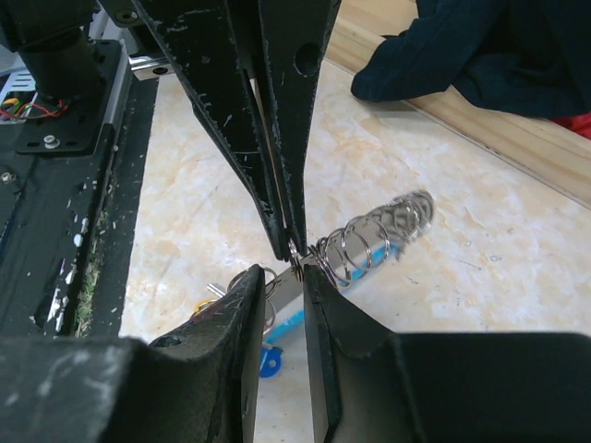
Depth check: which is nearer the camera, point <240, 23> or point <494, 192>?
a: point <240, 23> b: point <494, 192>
a

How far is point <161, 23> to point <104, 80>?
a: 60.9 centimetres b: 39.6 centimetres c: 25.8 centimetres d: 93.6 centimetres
b

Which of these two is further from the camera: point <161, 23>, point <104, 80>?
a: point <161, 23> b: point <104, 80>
b

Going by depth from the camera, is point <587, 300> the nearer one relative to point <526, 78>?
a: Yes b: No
a

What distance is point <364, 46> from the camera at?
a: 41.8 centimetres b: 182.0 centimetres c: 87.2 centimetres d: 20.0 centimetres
a

